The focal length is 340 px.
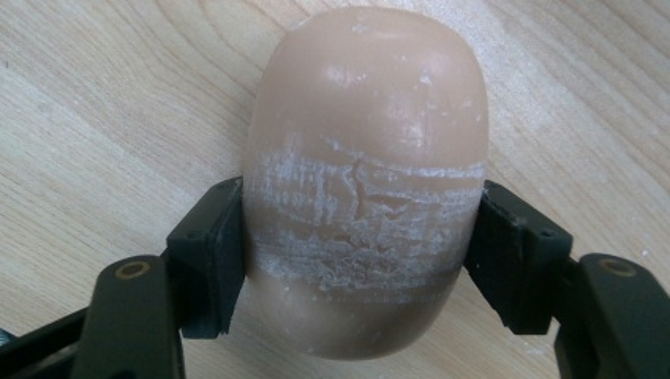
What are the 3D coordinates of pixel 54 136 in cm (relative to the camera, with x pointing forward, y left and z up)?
(9.7, 8.0, 1.5)

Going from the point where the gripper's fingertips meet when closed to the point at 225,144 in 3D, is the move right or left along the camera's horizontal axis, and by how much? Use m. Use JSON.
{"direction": "left", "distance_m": 0.040}

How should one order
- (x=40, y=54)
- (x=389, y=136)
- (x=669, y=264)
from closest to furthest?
1. (x=389, y=136)
2. (x=40, y=54)
3. (x=669, y=264)

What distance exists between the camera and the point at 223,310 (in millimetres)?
71

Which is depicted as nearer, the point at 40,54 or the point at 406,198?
the point at 406,198

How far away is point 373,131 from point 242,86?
46mm

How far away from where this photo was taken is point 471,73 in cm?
7.1

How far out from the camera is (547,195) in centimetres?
10.4

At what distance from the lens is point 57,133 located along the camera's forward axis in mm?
97

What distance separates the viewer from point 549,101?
0.312 feet

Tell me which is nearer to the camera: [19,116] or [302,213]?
[302,213]

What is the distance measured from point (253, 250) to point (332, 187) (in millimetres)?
26

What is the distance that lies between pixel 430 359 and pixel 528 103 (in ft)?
0.299

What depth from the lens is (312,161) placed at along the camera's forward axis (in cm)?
6.7

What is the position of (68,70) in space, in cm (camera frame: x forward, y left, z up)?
(9.1, 7.1, 3.2)

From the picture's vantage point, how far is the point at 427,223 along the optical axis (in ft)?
0.233

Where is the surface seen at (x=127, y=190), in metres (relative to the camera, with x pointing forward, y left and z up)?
(0.102, 0.062, 0.000)

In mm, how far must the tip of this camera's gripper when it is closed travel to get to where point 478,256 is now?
40

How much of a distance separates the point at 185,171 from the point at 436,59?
0.074m

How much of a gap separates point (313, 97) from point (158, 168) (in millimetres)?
59

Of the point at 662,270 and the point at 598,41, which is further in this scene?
the point at 662,270

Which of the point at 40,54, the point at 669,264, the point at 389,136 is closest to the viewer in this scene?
the point at 389,136

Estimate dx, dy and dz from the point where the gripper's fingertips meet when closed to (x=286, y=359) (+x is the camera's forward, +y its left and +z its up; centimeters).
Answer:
(0.9, 2.6, -5.4)

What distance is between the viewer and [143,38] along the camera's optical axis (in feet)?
0.292

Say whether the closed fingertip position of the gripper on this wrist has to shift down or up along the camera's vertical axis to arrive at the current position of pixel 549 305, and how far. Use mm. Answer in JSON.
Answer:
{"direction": "down", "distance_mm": 17}

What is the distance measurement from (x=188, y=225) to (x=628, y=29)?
4.69 inches

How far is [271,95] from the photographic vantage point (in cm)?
7.0
